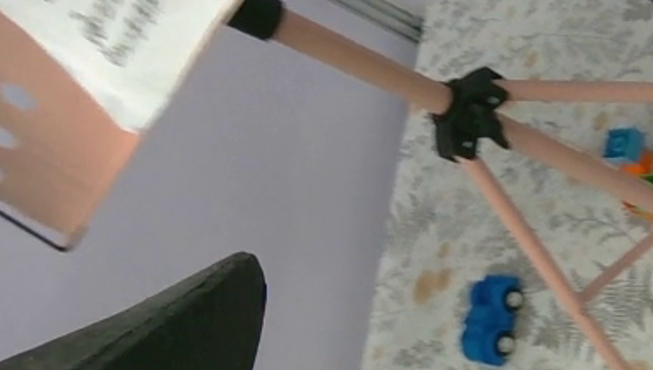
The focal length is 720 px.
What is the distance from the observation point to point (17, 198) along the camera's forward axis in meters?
0.482

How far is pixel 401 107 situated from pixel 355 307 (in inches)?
13.24

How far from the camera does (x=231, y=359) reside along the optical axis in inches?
5.29

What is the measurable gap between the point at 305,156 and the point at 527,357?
47.7 centimetres

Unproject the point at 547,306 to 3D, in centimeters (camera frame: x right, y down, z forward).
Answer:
(22.6, 12.5, 70.8)

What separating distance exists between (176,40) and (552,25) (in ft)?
2.150

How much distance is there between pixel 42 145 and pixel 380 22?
0.819 m

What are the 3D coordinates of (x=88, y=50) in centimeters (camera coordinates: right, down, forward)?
(-9.8, -5.7, 32.8)

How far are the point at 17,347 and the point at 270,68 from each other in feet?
1.560

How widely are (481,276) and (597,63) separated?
10.86 inches

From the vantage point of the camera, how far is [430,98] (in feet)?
1.426

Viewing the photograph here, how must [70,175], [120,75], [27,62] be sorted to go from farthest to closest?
[70,175] → [27,62] → [120,75]

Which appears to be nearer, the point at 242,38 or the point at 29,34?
the point at 29,34

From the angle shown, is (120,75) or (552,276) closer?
(120,75)

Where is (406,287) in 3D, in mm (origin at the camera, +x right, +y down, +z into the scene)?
(109, 137, 955)

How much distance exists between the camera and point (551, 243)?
2.400 feet

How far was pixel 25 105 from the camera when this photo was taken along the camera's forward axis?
16.10 inches

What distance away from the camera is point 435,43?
110.3 centimetres

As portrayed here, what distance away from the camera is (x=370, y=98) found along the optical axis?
1141mm

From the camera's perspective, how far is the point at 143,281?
36.52 inches

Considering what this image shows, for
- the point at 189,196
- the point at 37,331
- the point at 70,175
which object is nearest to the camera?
the point at 70,175

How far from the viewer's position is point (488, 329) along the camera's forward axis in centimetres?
73.0

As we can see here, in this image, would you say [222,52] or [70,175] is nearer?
[70,175]
